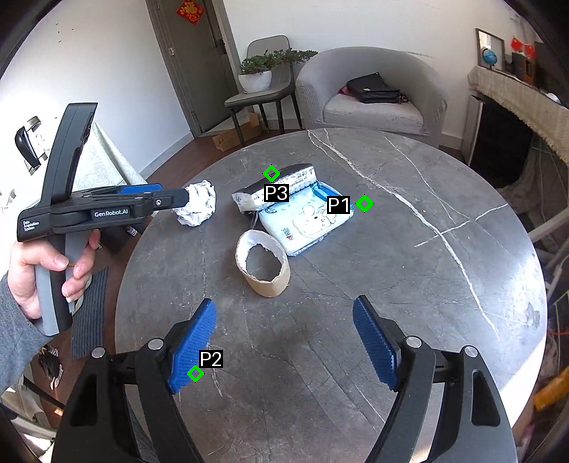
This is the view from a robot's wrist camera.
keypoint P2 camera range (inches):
5.1
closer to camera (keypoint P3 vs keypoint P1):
keypoint P1
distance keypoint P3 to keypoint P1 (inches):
5.1
